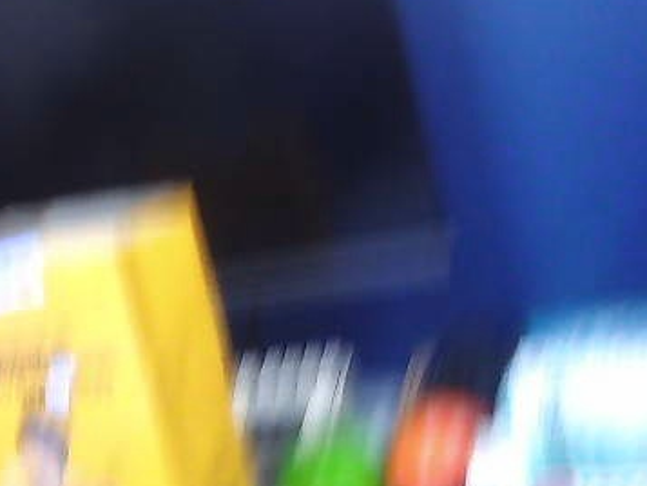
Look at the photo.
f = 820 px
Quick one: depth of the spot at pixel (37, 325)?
Approximately 440 millimetres.
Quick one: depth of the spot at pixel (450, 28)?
Approximately 680 millimetres.
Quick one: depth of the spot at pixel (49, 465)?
Approximately 467 millimetres.
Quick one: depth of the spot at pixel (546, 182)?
Approximately 714 millimetres.
